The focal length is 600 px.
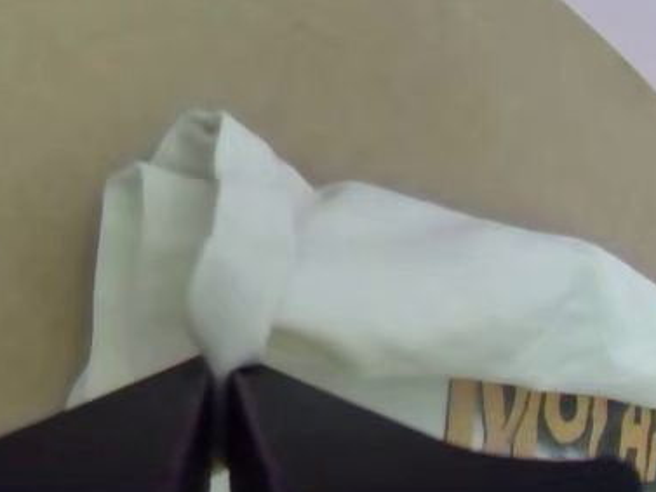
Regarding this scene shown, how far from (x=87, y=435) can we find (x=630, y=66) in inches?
19.26

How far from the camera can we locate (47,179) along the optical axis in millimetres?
188

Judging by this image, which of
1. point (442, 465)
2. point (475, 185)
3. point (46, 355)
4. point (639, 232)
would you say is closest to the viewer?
point (442, 465)

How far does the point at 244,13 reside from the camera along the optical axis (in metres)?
0.240

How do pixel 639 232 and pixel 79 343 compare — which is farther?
pixel 639 232

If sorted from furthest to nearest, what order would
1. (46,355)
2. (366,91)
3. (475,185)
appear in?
(475,185)
(366,91)
(46,355)

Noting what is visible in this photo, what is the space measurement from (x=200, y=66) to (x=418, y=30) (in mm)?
126

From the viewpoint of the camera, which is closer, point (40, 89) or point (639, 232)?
point (40, 89)

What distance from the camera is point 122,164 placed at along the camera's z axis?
20.4 cm

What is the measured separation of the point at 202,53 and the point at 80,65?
50mm

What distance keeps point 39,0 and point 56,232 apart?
0.292 ft

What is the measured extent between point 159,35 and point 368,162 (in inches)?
4.14

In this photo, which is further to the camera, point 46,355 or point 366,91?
point 366,91

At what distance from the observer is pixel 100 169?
199mm

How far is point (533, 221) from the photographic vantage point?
323mm

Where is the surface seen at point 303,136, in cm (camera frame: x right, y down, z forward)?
(-1.0, -4.5, 24.7)

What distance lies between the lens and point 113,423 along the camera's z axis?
0.216ft

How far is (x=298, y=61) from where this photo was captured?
251 millimetres

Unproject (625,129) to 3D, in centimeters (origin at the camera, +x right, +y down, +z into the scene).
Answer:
(22.6, -8.2, 40.5)

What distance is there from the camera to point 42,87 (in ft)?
0.623

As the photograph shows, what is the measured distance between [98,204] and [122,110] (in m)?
0.037

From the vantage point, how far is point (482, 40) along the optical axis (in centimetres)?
32.3

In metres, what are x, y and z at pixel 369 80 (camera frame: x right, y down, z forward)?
(0.021, -0.076, 0.271)
